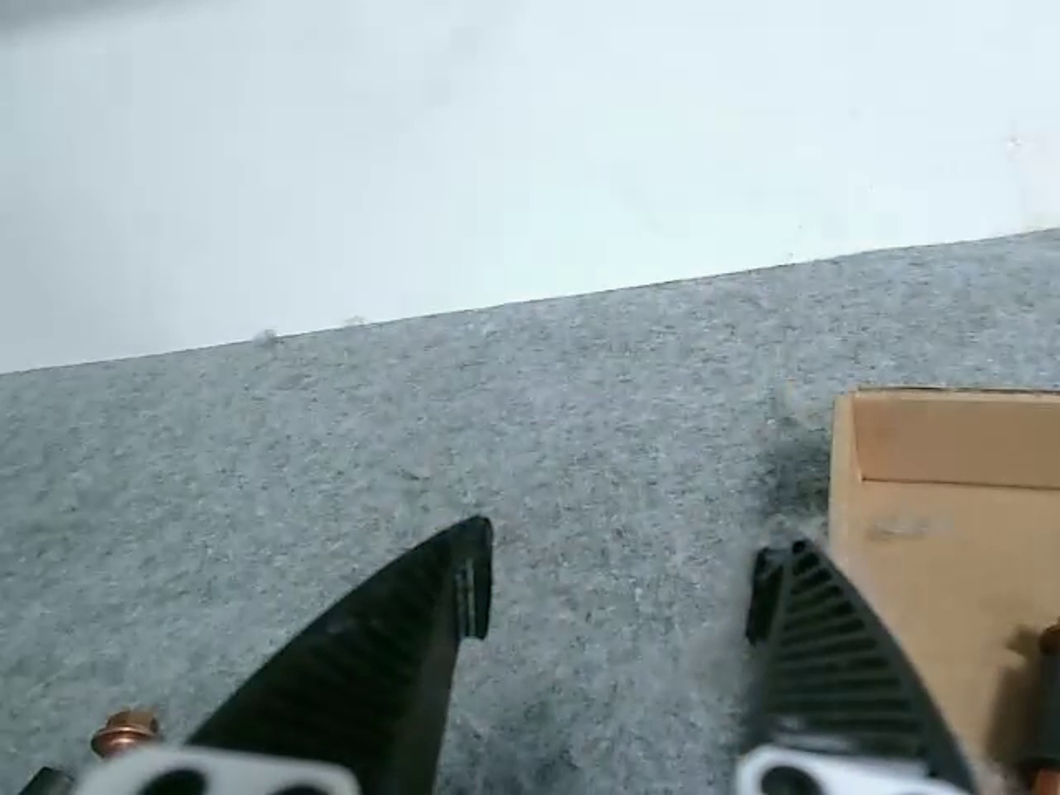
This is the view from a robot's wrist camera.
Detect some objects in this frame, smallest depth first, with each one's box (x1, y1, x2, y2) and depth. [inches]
copper bolt: [91, 709, 159, 759]; 9.4 in
brown cardboard box: [830, 389, 1060, 762]; 10.4 in

